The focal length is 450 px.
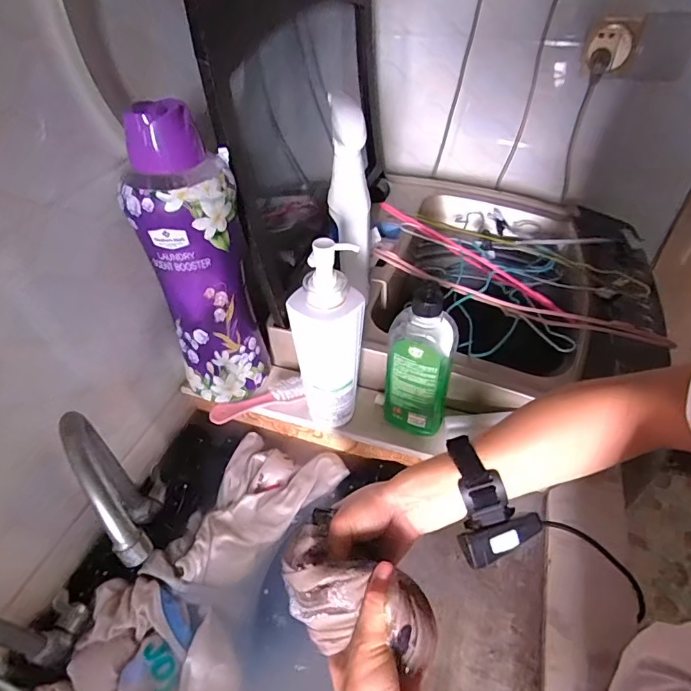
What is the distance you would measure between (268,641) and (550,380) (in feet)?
1.474

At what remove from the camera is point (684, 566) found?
4.304 feet

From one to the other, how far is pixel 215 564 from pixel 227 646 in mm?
84

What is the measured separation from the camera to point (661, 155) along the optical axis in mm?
1003

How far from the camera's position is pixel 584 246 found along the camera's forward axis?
2.623 feet

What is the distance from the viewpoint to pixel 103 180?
44.4cm

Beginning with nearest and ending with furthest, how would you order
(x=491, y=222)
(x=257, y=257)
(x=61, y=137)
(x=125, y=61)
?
(x=61, y=137) → (x=125, y=61) → (x=257, y=257) → (x=491, y=222)

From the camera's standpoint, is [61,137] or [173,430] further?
[173,430]

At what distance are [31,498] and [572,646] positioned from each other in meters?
0.521

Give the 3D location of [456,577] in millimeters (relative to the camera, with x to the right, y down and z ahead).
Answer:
(124, 259, 507)

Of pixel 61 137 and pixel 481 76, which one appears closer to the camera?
pixel 61 137

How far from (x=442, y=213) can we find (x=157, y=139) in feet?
2.159

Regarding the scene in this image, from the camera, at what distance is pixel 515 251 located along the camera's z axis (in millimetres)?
787

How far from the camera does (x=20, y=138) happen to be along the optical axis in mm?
366

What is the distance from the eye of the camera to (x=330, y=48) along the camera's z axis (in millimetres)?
878

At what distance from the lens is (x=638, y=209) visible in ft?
3.377

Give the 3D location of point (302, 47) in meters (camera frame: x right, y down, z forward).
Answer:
(-0.085, -0.588, 0.895)

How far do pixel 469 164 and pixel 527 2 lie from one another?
315mm

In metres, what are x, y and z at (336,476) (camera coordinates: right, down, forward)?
(-0.012, 0.175, 0.607)

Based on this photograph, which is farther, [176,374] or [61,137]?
[176,374]

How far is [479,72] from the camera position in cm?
97.6

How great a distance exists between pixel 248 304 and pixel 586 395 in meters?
0.398

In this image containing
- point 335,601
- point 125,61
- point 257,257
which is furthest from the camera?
point 257,257
